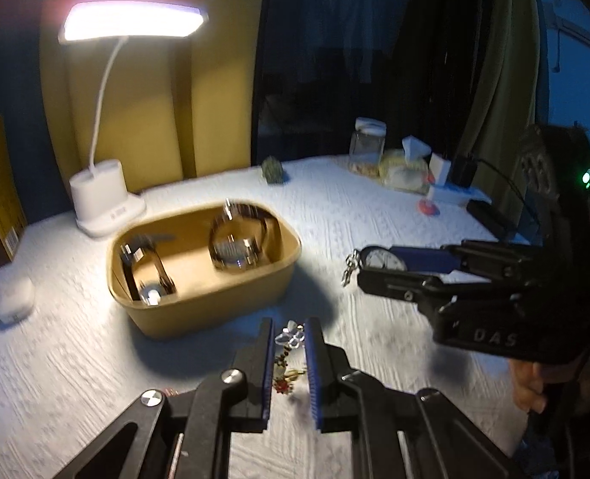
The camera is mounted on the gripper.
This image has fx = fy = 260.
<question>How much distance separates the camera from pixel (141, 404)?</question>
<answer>~2.2 inches.</answer>
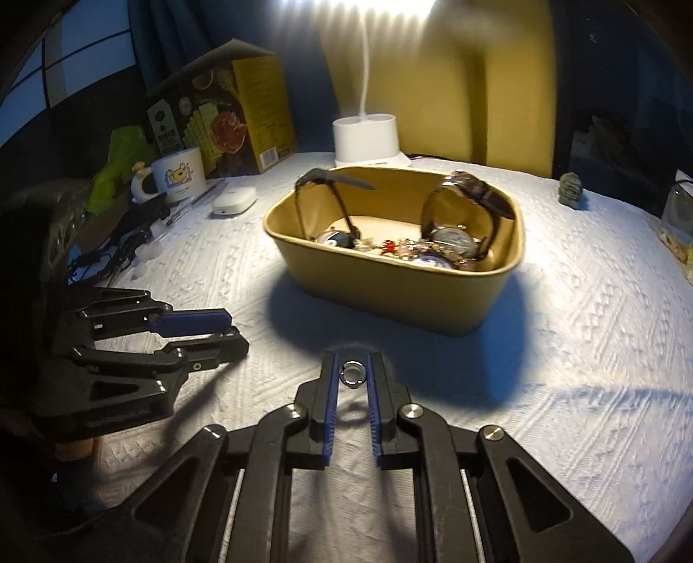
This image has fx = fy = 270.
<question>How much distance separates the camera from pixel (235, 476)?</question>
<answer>~2.4 inches.</answer>
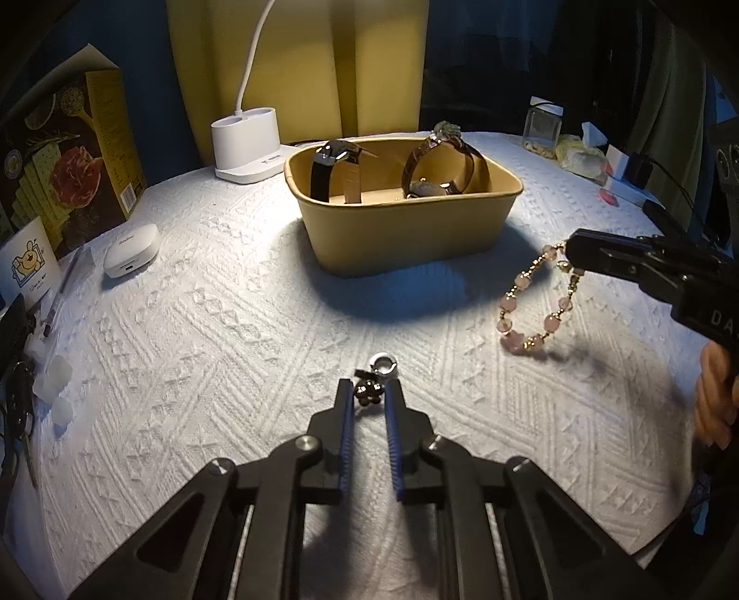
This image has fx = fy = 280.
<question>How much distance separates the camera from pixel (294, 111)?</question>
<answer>~12.8 inches.</answer>
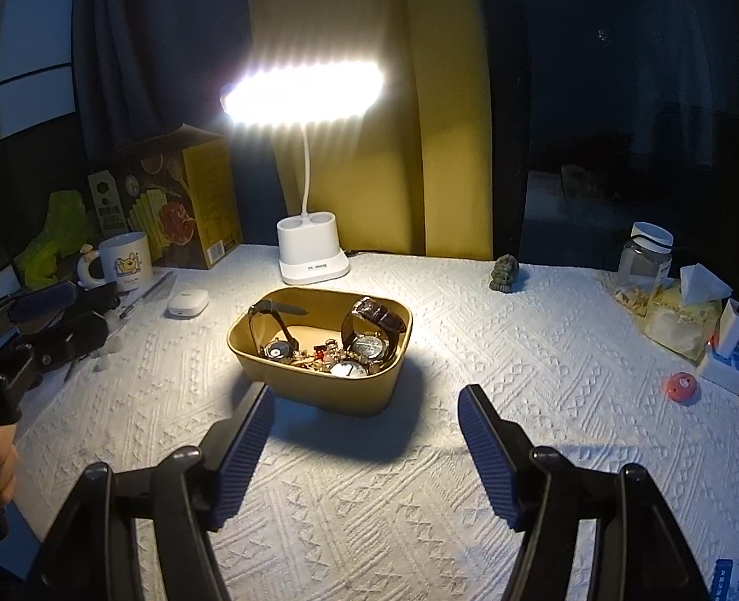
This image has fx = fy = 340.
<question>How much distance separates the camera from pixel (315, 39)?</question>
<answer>~14.2 inches.</answer>
